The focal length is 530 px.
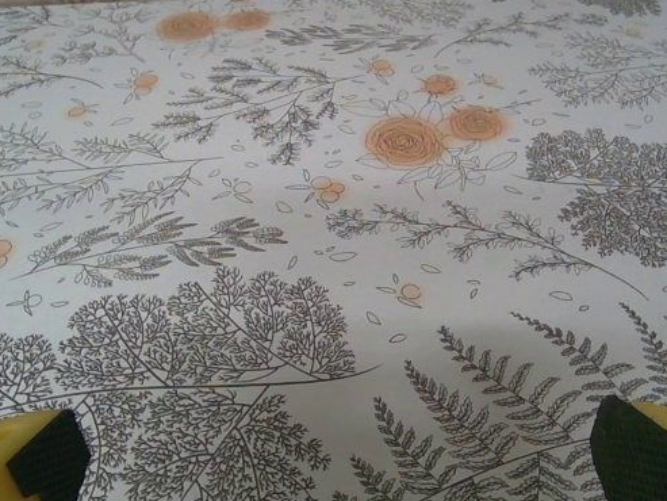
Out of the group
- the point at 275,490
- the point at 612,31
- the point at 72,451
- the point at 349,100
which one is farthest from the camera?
the point at 612,31

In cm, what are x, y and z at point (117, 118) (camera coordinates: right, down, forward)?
(-11.8, -7.2, 28.4)

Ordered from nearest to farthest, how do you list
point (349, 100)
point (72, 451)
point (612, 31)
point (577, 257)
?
point (72, 451)
point (577, 257)
point (349, 100)
point (612, 31)

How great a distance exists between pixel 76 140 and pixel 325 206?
5.51 inches

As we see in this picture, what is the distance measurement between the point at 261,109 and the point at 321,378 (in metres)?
0.162

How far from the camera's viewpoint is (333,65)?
0.314 meters

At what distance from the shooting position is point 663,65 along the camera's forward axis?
31.2 cm

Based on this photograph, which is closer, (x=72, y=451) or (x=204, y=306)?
(x=72, y=451)

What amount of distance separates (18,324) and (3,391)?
2.8 centimetres

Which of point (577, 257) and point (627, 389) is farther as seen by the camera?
point (577, 257)

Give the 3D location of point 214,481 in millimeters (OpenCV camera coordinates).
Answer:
(-37, 71, 165)

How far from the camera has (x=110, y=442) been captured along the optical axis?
17.3 centimetres

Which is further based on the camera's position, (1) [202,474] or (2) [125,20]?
(2) [125,20]

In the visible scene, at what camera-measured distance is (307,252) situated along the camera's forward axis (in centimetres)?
22.3

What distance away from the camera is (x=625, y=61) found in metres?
0.315

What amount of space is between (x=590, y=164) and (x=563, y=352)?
11.1 centimetres

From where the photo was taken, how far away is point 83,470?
3.74 inches

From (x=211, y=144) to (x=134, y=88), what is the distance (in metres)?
0.073

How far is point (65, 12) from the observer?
361mm

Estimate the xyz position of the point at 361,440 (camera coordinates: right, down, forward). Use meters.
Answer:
(0.009, 0.061, 0.173)

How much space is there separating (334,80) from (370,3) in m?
0.099

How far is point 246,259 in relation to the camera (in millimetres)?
221

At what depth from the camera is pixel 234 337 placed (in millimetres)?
197
